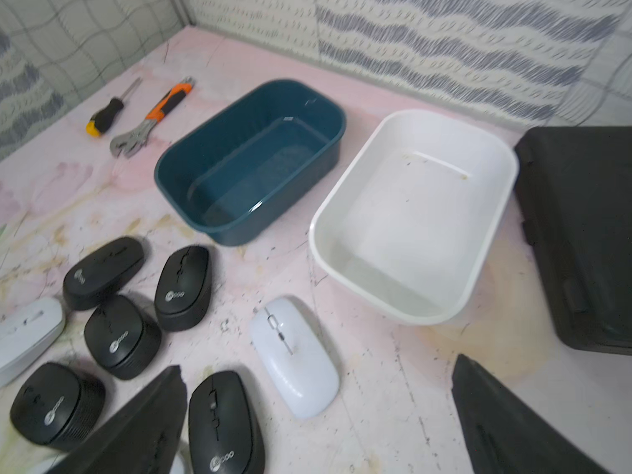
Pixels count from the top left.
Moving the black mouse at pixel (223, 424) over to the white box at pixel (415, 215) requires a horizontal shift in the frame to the right.
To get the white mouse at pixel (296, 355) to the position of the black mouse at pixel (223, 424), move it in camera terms 6 cm left, 5 cm down and 2 cm back.
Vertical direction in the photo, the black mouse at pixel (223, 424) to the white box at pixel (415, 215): up.
